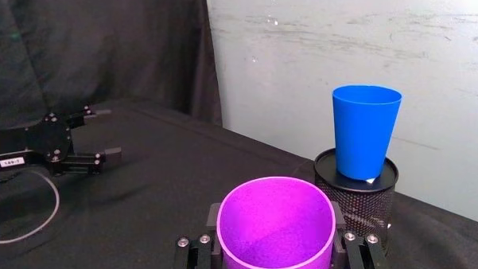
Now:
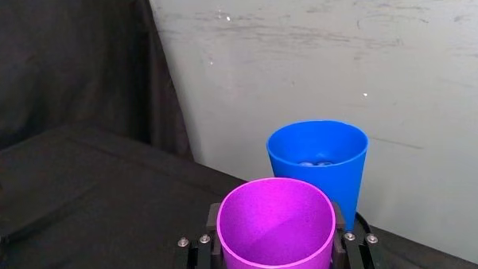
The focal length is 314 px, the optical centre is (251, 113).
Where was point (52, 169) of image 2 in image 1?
[119, 128]
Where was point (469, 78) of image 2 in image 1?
out of view
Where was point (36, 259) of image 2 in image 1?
[121, 184]
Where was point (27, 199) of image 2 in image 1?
[103, 146]
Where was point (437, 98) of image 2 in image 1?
[453, 105]
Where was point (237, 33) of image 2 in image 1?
[282, 36]
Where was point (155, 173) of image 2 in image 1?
[208, 139]
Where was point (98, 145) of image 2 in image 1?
[155, 115]
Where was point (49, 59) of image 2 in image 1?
[121, 40]
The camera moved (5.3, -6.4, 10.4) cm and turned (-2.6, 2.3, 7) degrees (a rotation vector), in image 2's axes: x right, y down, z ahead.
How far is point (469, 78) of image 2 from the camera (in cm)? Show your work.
Same point in image 1: out of view, so can't triangulate
Depth by eye ≈ 46.3 cm
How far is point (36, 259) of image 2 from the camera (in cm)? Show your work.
Same point in image 1: (121, 184)
Lens distortion: small
Without the rotation = (121, 184) rotated by (2.6, -2.3, -7) degrees = (116, 186)
Disparity in x = 116 - 36 = 80 px
Pixels from centre = 116 - 251 = -135 px
Depth = (focal length × move right - pixels from centre × move ahead) / disparity = (314 × 5.3 - (-135) × 10.4) / 80 = (1664.2 - (-1404)) / 80 = 3068.2 / 80 = 38.4 cm
